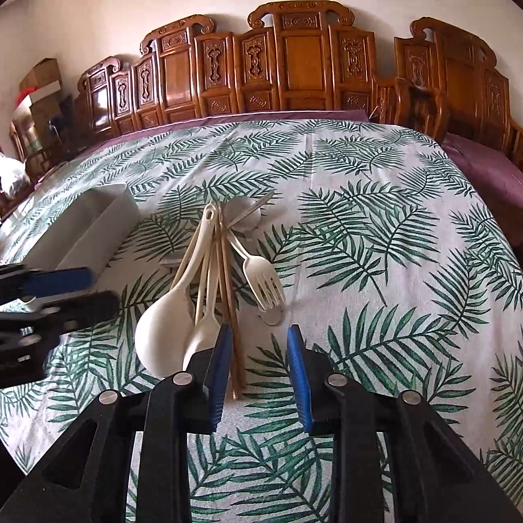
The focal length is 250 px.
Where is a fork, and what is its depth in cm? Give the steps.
Pixel: (260, 273)
Opposite edges: (244, 273), (268, 261)
Size in pixels = sqrt((268 - 244)^2 + (273 - 261)^2) = 27 px
Physical size ≈ 2.3 cm
Distance from the camera = focal length * physical size / size in pixels = 250 * 2.3 / 27 = 21.3 cm
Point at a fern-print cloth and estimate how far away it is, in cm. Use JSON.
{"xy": [402, 280], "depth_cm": 20.2}
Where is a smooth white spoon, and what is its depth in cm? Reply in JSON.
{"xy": [163, 329], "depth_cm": 17.0}
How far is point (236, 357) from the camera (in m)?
0.18
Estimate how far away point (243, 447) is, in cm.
13.3
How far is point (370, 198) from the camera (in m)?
0.29
